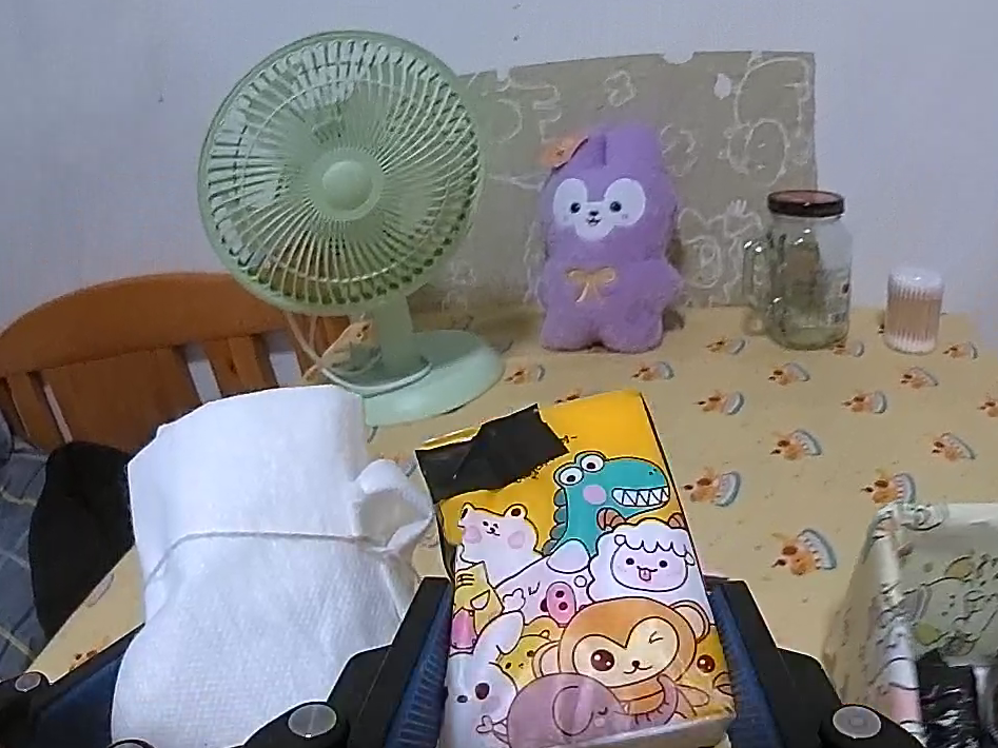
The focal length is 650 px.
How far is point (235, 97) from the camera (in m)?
0.358
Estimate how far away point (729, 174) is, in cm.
62.6
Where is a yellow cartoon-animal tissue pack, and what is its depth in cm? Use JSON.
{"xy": [585, 647], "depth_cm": 10.2}
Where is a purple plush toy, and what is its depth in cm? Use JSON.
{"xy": [608, 204], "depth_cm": 58.1}
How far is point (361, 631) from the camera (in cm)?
12.2
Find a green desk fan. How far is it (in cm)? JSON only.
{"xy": [338, 176], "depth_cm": 39.6}
